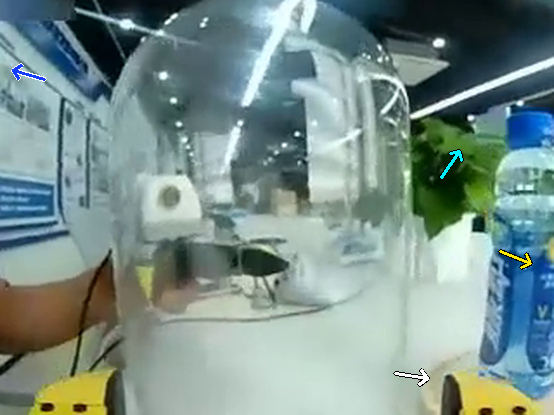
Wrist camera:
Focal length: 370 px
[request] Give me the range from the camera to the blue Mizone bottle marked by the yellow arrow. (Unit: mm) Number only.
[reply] 195
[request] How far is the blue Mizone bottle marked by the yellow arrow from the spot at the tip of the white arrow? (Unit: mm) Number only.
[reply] 138
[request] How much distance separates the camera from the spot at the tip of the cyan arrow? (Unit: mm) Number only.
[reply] 572
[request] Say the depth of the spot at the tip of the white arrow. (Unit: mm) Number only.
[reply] 271
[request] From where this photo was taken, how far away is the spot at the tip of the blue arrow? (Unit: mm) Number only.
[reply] 1735
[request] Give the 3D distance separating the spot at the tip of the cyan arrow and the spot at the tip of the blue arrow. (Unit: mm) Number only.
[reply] 2411
